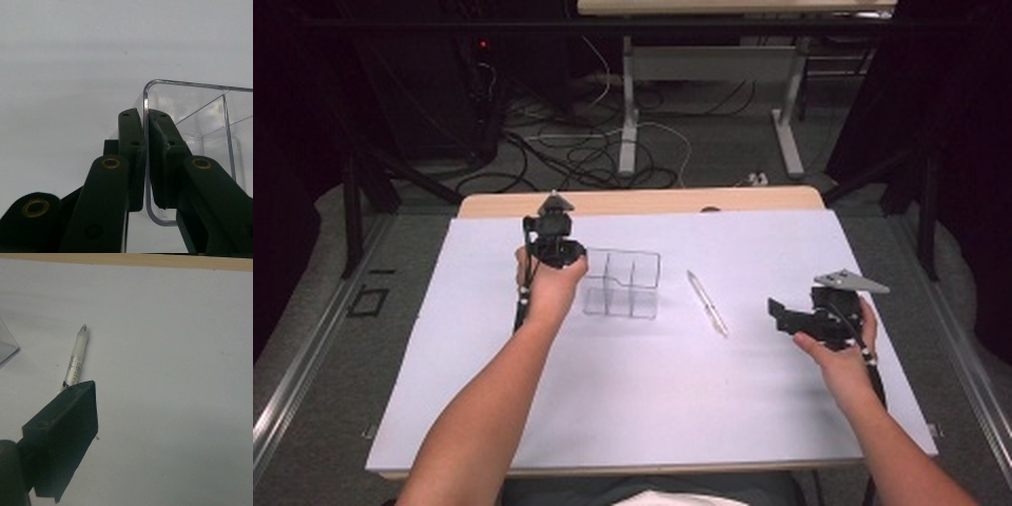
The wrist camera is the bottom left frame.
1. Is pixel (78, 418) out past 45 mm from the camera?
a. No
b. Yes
b.
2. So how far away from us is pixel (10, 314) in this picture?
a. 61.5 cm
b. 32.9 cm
b.
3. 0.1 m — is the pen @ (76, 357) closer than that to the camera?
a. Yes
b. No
b.
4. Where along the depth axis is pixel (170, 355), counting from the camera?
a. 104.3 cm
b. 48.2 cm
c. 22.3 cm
c.
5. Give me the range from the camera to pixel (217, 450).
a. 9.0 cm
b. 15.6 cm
b.
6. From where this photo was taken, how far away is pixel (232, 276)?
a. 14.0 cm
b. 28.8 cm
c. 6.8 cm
b.
